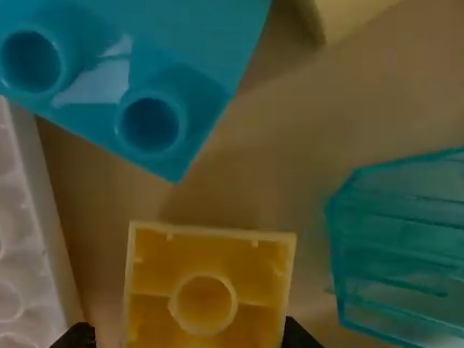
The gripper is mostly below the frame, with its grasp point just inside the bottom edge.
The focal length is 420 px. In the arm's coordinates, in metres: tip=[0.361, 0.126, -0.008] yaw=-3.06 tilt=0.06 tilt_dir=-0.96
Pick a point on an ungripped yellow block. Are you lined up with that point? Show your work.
Ungripped yellow block: at (199, 344)
Where the gripper would land: (184, 344)
Offset right in the picture ≈ 0.003 m
Offset up in the picture ≈ 0.011 m
Picture right, in the arm's axes = (cos(yaw), sin(yaw)) = (cos(-3.06), sin(-3.06)) = (-0.997, -0.082)
Picture up, in the arm's axes = (-sin(yaw), cos(yaw)) = (0.082, -0.997)
Move = offset right × picture right + offset up × picture up = 0.003 × (-0.997, -0.082) + 0.011 × (0.082, -0.997) = (-0.002, -0.011) m
Target = tip + move = (0.361, 0.126) + (-0.002, -0.011) = (0.359, 0.115) m
Distance to move = √((-0.002)² + (-0.011)²) = 0.011 m
Lined up (within 0.02 m)? 0.011 < 0.02, so yes
